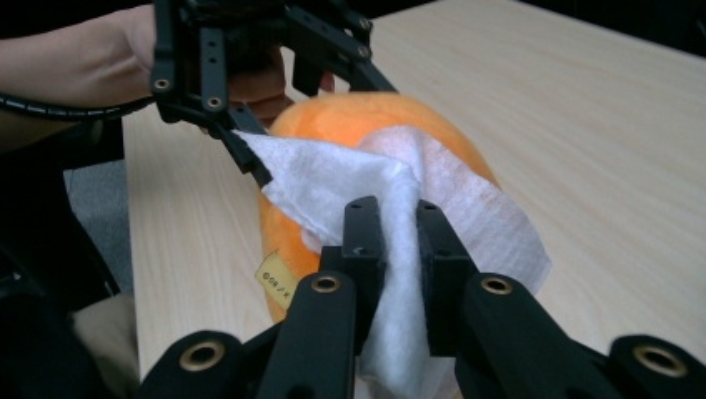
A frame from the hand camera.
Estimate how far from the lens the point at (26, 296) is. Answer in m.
Roughly 0.354 m

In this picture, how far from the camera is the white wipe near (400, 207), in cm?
Roughly 9.4 cm

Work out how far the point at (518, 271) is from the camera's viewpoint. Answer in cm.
Roughly 10.7 cm

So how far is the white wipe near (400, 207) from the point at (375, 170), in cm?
Roughly 1.6 cm

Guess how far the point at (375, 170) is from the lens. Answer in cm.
Roughly 10.5 cm

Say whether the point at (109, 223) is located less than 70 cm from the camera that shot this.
Nope

